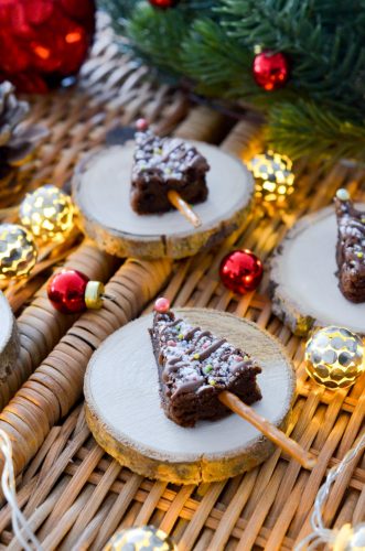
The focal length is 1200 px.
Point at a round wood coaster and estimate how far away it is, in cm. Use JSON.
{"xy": [148, 421], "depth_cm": 59.2}
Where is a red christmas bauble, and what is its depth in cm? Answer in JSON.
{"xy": [240, 271], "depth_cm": 66.8}
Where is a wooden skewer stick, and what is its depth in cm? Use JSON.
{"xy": [268, 430], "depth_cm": 56.6}
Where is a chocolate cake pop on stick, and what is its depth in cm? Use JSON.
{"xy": [210, 379], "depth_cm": 58.0}
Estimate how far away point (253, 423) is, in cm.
57.2
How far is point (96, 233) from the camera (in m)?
0.69
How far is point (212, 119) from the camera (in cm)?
80.1
